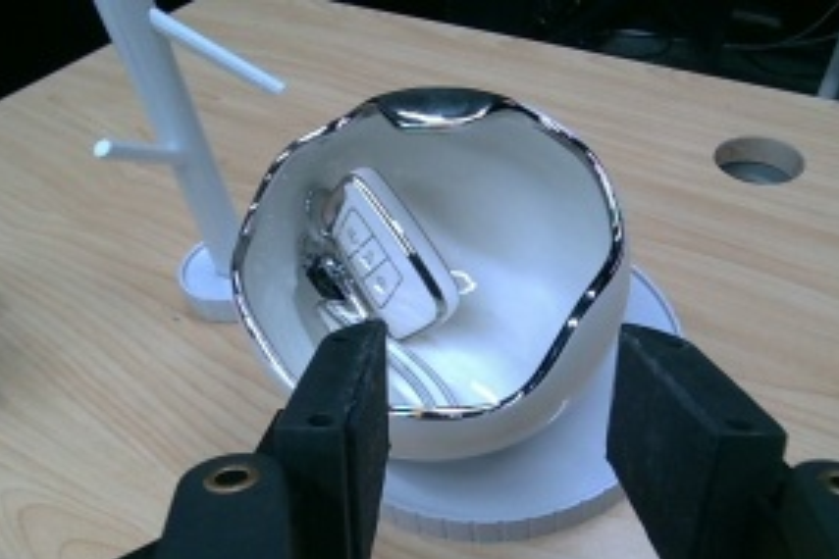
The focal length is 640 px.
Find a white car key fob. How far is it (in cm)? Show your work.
Position in the image: (393, 257)
Edge pixels: (343, 180), (429, 324)
Size in pixels = sqrt((429 - 343)**2 + (324 - 180)**2) = 168 px
Real size ~ 6.4 cm
Depth = focal length * real size / size in pixels = 640 * 6.4 / 168 = 24.4 cm
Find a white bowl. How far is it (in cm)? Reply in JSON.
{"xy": [487, 180], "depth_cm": 25.7}
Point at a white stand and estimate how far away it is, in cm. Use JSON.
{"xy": [145, 33], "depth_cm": 24.1}
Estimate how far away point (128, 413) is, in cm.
29.1
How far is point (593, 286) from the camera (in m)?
0.188
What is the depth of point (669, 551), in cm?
8.5
